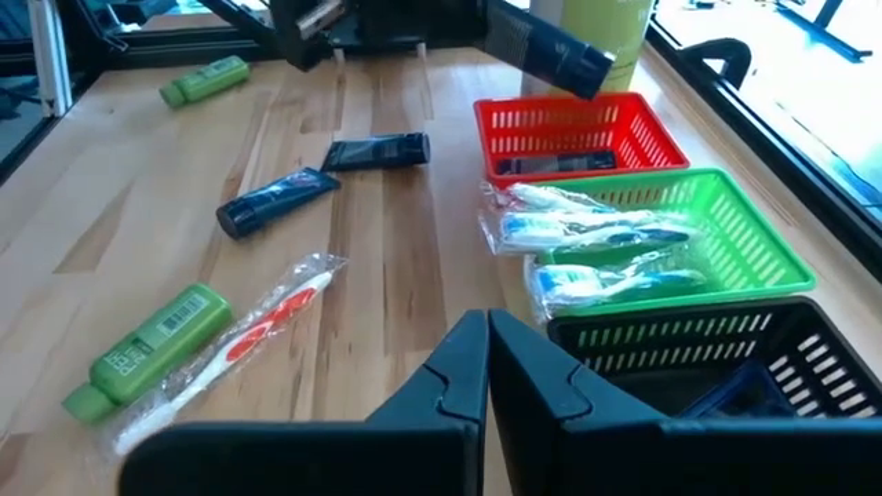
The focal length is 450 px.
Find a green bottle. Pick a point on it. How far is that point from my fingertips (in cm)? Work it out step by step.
Where the fingertips would meet: at (493, 324), depth ≈ 10.9 cm
Green bottle: at (130, 369), depth ≈ 26.1 cm
Ahead = object depth - fingertip depth = 26.1 - 10.9 = 15.2 cm
Right of the fingertips ≈ -19.9 cm
Down from the fingertips ≈ 5.3 cm
Total distance = √(ahead² + right² + down²) = √(15.2² + (-19.9)² + 5.3²) = 25.6 cm
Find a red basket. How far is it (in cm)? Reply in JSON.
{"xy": [528, 126], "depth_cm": 41.1}
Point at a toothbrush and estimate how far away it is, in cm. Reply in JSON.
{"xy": [285, 310], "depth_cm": 31.0}
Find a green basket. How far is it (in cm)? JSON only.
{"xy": [749, 262], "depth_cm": 29.5}
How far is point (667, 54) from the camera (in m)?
0.56
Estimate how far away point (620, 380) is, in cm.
27.3
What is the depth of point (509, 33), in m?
0.28
